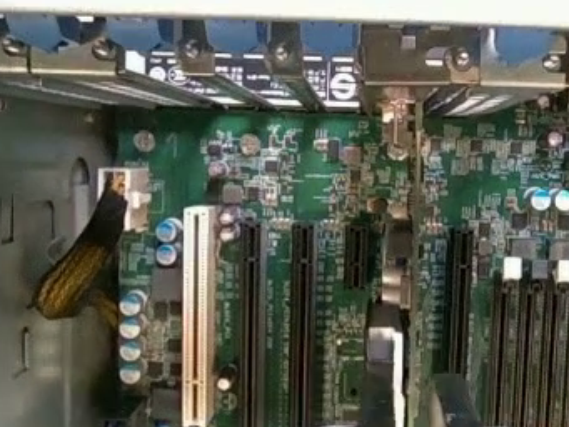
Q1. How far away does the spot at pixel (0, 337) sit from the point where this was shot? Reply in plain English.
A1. The distance from the camera to the spot at pixel (0, 337) is 0.205 m.

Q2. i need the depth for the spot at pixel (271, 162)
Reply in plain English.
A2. From the lens, the spot at pixel (271, 162) is about 0.261 m away.

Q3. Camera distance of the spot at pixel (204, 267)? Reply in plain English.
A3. The distance from the camera to the spot at pixel (204, 267) is 0.255 m.

